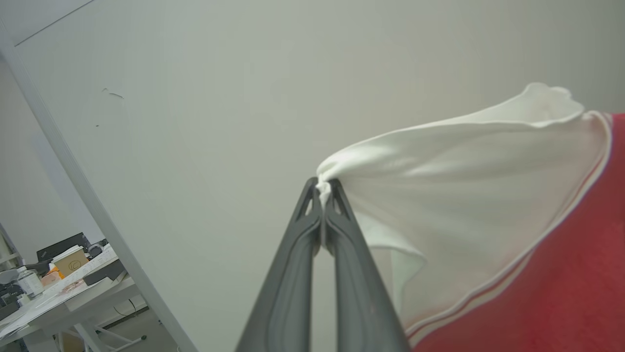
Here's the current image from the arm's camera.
What depth does the camera see pixel <304, 92> at? Reply in plain English.

Roughly 0.385 m from the viewpoint.

If I drew a straight line from pixel <187, 247> to pixel <503, 73>, how long would it be? Reply in plain English.

Roughly 0.634 m.

Need depth of pixel <253, 221> from the camera. Reply in plain English.

I'd estimate 0.429 m.

closer to camera: pixel <252, 15> or pixel <187, 247>? Reply in plain English.

Should be pixel <252, 15>.

How far is pixel <336, 84> to pixel <304, 92>? Reply in plain English.

It's about 0.054 m.

What is the depth value of pixel <503, 73>? Reply in plain English.

Estimated at 0.402 m.

